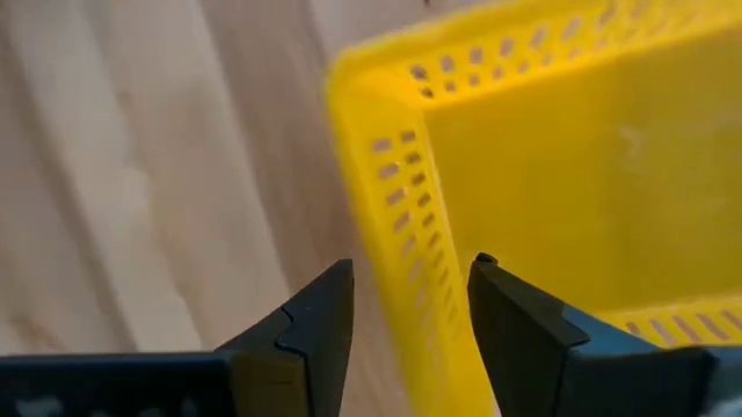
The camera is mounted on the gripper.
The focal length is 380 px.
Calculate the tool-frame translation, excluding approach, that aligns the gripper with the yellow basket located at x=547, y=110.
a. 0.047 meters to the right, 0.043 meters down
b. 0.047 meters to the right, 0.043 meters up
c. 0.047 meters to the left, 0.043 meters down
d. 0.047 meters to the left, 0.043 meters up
b. 0.047 meters to the right, 0.043 meters up
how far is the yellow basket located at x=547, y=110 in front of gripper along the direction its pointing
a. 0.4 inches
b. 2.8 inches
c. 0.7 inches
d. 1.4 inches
d. 1.4 inches
